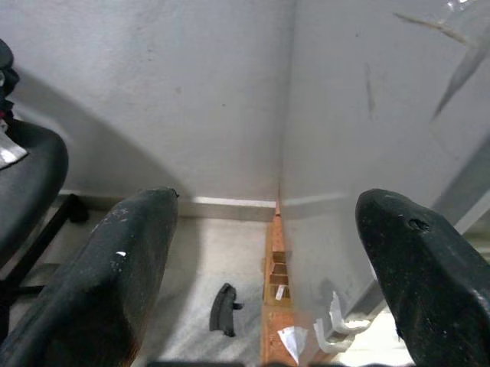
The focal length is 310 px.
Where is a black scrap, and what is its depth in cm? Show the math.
Pixel: (223, 310)
Opposite edges: (220, 330), (233, 286)
Apparent span = sqrt((233 - 220)^2 + (330 - 286)^2) = 46 px
Real span: about 10.9 cm
Depth = focal length * real span / apparent span = 310 * 10.9 / 46 = 73.5 cm
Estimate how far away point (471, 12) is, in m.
0.11
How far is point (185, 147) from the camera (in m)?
0.74
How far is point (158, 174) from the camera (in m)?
0.82
